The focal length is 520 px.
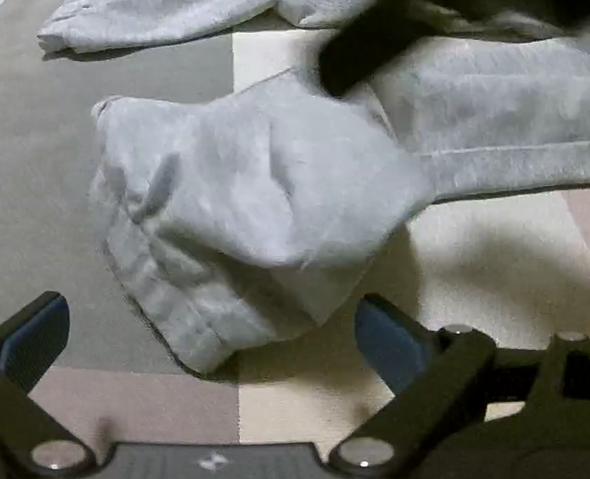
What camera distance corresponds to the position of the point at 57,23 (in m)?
0.34

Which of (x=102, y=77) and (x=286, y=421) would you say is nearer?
(x=286, y=421)

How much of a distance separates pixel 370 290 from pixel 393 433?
15.0 cm

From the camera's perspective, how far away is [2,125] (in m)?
0.29

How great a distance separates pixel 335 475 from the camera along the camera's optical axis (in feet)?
0.20

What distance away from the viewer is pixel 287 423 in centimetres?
18.3

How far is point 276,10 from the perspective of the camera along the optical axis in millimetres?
371

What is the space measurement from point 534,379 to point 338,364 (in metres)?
0.11

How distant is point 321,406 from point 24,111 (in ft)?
0.86

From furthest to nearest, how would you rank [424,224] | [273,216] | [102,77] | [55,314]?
[102,77], [424,224], [273,216], [55,314]

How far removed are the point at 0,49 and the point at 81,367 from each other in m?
0.31

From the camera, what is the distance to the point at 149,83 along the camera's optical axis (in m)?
0.32

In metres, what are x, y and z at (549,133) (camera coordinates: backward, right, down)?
(-0.274, 0.149, -0.056)

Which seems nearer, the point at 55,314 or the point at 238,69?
the point at 55,314

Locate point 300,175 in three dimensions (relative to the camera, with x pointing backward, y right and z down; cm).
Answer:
(-16.4, 0.2, -2.0)

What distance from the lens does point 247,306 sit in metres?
0.17

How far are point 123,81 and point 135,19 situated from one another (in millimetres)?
66

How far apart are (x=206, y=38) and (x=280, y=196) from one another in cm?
23.3

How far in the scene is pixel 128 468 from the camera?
2.27 inches

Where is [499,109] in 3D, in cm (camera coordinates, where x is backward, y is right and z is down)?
(-27.0, 11.5, -6.8)

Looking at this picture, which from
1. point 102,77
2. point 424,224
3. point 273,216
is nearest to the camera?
point 273,216

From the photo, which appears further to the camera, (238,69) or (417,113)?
(238,69)

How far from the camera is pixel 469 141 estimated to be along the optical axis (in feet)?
0.88
